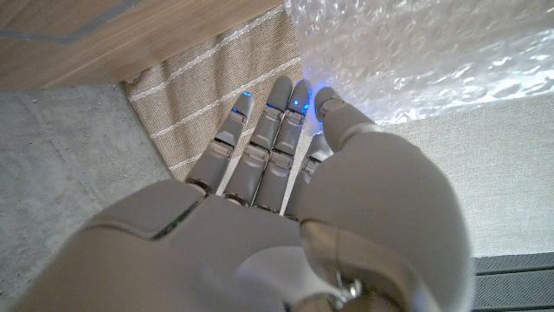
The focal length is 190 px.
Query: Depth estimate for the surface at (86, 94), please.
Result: 49.2 cm
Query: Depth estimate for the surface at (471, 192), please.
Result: 54.3 cm
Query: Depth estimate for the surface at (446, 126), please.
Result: 48.6 cm
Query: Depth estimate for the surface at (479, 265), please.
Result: 122.0 cm
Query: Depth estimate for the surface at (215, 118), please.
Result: 56.6 cm
